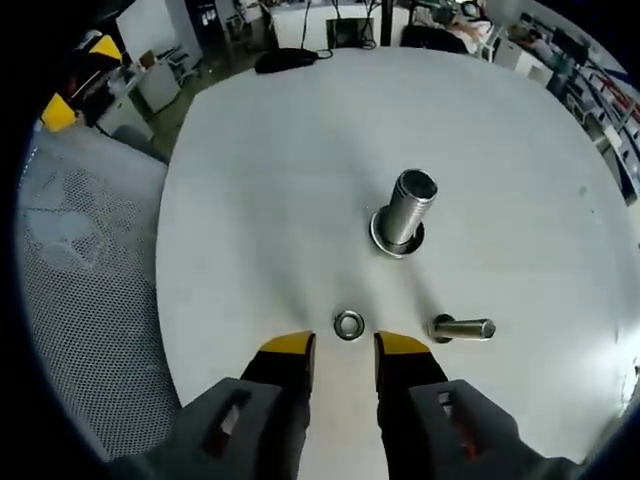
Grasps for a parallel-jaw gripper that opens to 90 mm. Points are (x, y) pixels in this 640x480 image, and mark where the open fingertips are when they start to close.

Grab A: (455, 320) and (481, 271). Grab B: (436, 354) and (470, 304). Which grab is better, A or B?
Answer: B

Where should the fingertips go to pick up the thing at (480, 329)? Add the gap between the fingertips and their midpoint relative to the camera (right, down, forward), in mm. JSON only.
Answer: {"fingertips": [[428, 306], [482, 343]], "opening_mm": 43, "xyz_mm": [64, 46, 93]}

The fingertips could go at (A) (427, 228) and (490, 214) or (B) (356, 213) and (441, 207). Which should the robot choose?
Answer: B

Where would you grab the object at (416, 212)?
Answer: [[372, 199], [432, 236]]

